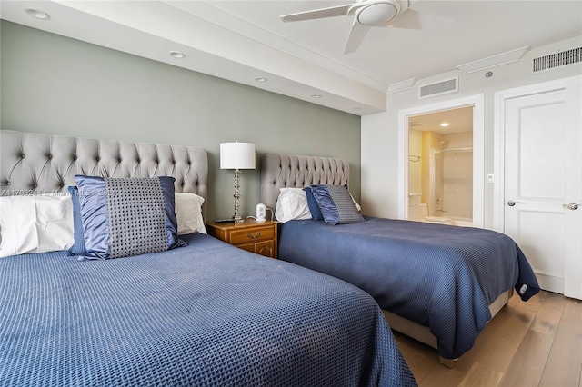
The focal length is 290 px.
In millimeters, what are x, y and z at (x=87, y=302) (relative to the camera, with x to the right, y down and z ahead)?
(-691, 369, 971)

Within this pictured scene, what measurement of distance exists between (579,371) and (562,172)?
1.99m

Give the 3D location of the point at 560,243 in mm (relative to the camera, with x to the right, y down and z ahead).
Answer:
(2748, 505, 2910)

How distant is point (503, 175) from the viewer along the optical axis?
10.5 feet

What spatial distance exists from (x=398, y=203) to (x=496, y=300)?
6.91 feet

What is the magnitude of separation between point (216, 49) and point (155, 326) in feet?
7.35

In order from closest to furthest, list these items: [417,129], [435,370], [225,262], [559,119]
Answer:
1. [225,262]
2. [435,370]
3. [559,119]
4. [417,129]

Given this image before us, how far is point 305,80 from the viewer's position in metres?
3.06

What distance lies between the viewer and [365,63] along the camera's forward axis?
3324 mm

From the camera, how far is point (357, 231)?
98.7 inches

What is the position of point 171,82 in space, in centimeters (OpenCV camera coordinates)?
(-109, -101, 259)

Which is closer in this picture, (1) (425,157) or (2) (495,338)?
(2) (495,338)

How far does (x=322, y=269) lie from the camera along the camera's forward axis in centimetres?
248

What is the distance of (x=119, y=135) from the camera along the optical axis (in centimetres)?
232

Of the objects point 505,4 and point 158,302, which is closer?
point 158,302

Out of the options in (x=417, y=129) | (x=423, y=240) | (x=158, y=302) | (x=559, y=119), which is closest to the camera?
(x=158, y=302)

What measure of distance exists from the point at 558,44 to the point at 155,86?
393 centimetres

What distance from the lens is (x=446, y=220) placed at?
6168mm

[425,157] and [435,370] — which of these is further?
[425,157]

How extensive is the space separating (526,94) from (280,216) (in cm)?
293

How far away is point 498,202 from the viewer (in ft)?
10.7

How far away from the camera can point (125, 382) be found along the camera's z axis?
0.60 meters

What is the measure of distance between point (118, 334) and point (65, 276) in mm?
699
